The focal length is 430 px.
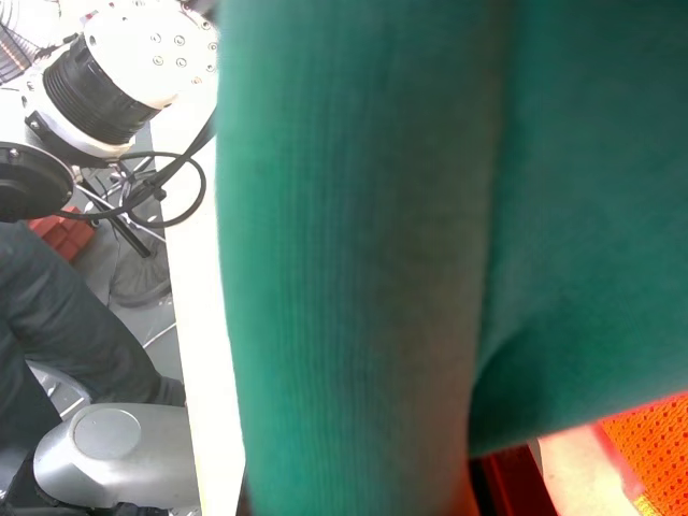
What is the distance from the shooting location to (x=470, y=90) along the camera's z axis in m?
0.049

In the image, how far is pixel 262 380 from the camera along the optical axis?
0.176 feet

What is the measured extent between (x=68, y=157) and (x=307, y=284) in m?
0.261

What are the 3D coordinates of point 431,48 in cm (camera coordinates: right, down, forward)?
(1.0, -2.3, 4.6)

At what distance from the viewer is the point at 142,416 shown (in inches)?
14.50

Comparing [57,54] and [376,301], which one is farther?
[57,54]

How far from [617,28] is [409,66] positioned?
2.7 cm

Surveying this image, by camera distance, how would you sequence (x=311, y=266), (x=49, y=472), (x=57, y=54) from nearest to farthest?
1. (x=311, y=266)
2. (x=57, y=54)
3. (x=49, y=472)

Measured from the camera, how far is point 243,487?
0.064 meters

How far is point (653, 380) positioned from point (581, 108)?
4.3 cm

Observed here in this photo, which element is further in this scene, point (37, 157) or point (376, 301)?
point (37, 157)

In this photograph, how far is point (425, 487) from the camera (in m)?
0.056

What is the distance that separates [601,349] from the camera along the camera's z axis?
6.3cm

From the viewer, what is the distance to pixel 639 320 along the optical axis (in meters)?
0.061

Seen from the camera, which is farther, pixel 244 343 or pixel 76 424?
pixel 76 424

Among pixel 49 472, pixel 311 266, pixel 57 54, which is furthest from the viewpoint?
pixel 49 472

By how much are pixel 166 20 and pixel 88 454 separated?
1.059 feet

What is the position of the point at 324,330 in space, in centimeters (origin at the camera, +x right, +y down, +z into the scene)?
(-0.2, 0.8, 4.9)

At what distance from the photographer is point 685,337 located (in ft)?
0.197

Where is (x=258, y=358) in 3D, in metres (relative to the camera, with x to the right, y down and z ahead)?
(-0.010, 0.013, 0.053)

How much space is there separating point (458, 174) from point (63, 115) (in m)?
0.258

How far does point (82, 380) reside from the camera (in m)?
0.764
